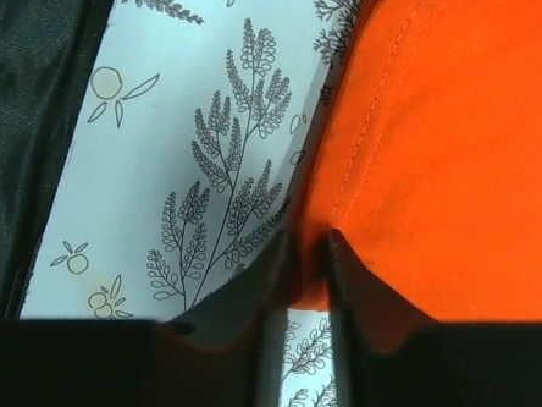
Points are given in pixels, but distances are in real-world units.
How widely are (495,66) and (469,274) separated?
72 millimetres

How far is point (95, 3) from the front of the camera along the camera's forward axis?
126 mm

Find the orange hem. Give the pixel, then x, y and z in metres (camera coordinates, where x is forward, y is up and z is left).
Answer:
[324, 216], at (0.147, -0.004, -0.016)

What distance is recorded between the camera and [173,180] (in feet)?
0.467

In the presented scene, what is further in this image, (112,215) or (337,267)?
(112,215)

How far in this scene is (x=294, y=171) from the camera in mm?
149

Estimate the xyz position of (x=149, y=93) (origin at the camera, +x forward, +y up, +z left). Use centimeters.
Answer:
(13.4, 3.1, 3.3)

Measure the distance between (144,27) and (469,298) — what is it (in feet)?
0.456

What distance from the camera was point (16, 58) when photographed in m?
0.126

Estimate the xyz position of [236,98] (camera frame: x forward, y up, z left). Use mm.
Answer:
(140, 31, 10)

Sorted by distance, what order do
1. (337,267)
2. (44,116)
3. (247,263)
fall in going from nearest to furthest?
(337,267) < (44,116) < (247,263)

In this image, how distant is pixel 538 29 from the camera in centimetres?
14.9

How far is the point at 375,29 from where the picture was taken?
0.134 meters

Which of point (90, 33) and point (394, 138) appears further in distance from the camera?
point (394, 138)

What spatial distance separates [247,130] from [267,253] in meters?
0.041

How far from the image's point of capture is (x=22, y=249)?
0.456 ft

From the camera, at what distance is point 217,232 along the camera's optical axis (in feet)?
0.490

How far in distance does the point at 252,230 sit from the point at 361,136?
45 millimetres
